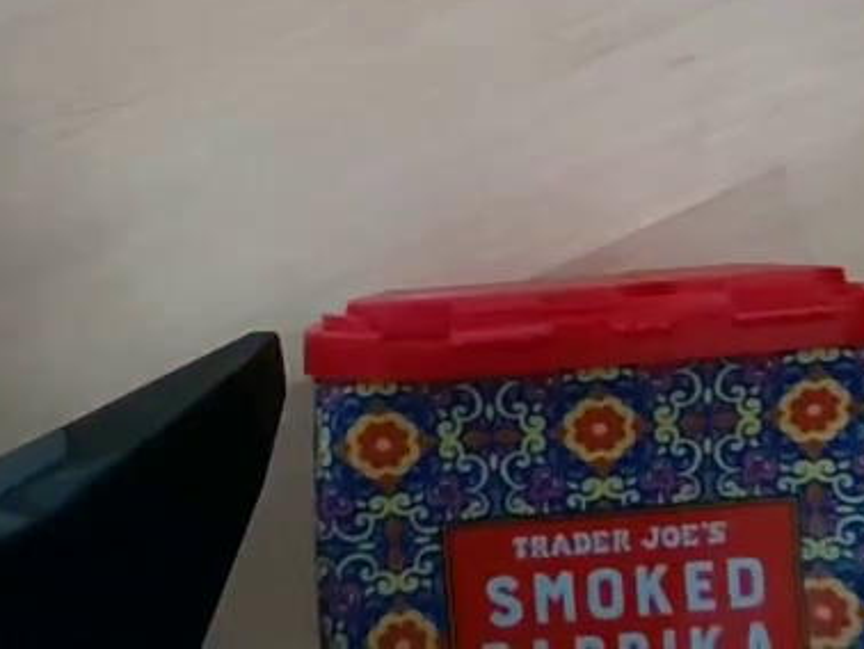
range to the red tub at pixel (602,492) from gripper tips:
3.2 cm
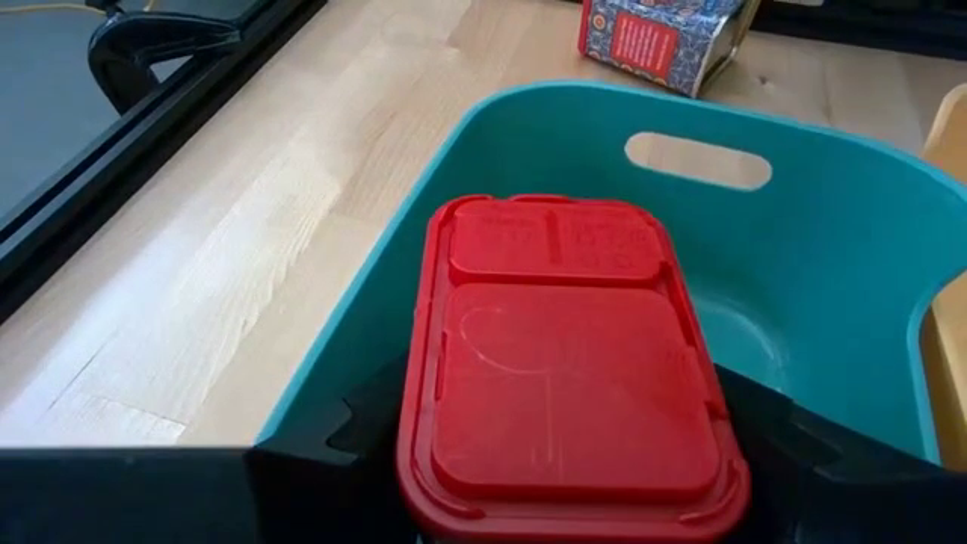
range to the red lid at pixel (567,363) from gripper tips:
3.7 cm
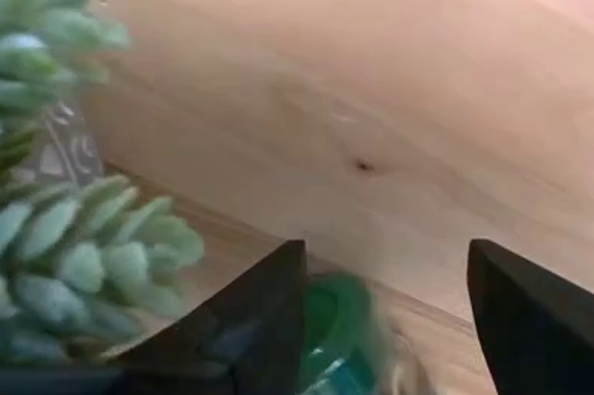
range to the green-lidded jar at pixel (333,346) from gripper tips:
2.4 cm
